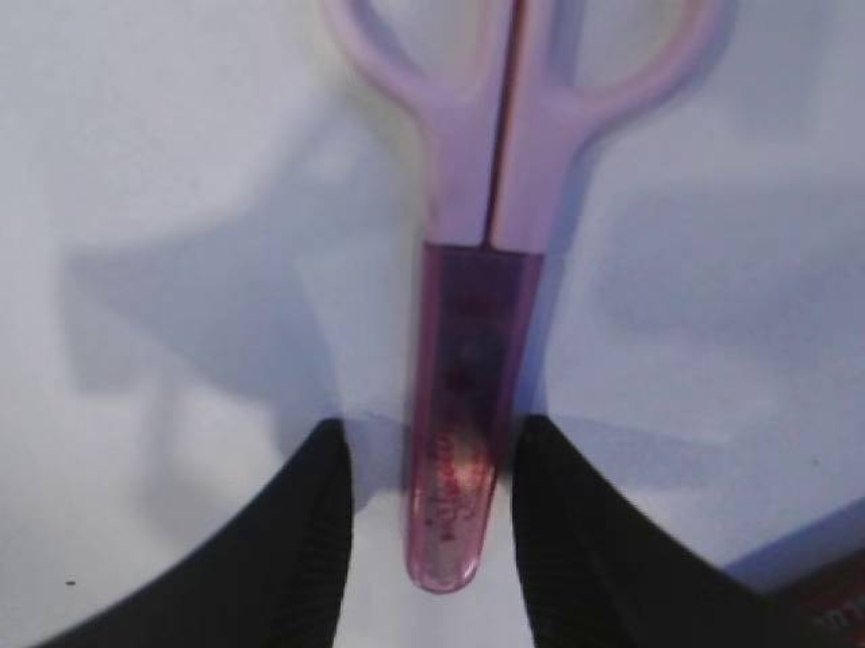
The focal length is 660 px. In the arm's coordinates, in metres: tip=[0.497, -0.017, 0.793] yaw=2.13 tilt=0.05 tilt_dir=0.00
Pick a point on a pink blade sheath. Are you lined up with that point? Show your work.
Pink blade sheath: at (479, 289)
Where the gripper would land: (429, 437)
Offset right in the picture ≈ 0.007 m
Offset up in the picture ≈ 0.032 m
Picture right, in the arm's axes = (cos(yaw), sin(yaw)) = (cos(2.13), sin(2.13)) = (-0.531, 0.848)
Picture up, in the arm's axes = (-sin(yaw), cos(yaw)) = (-0.848, -0.531)
Move = offset right · picture right + offset up · picture up = 0.007 · (-0.531, 0.848) + 0.032 · (-0.848, -0.531) = (-0.031, -0.011) m
Target = tip + move = (0.497, -0.017) + (-0.031, -0.011) = (0.466, -0.028) m
Distance to move = √((-0.031)² + (-0.011)²) = 0.033 m
Lined up (within 0.02 m)? 0.033 ≥ 0.02, so no
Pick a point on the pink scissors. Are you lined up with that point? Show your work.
Pink scissors: at (506, 128)
Where the gripper would land: (429, 437)
Offset right in the picture ≈ 0.011 m
Offset up in the picture ≈ 0.055 m
Picture right, in the arm's axes = (cos(yaw), sin(yaw)) = (cos(2.13), sin(2.13)) = (-0.531, 0.848)
Picture up, in the arm's axes = (-sin(yaw), cos(yaw)) = (-0.848, -0.531)
Move = offset right · picture right + offset up · picture up = 0.011 · (-0.531, 0.848) + 0.055 · (-0.848, -0.531) = (-0.052, -0.020) m
Target = tip + move = (0.497, -0.017) + (-0.052, -0.020) = (0.445, -0.037) m
Distance to move = √((-0.052)² + (-0.020)²) = 0.056 m
Lined up (within 0.02 m)? 0.056 ≥ 0.02, so no
